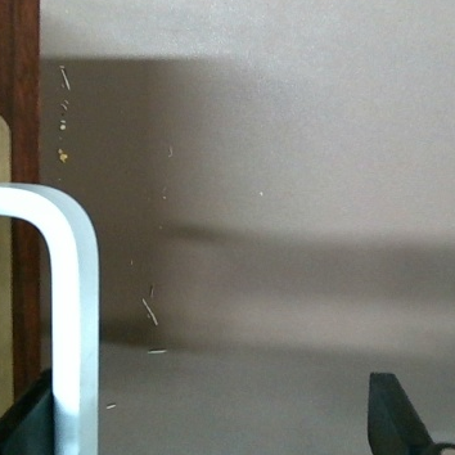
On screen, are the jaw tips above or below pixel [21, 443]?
above
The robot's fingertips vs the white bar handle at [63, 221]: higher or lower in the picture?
lower
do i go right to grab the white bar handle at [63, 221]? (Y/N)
N
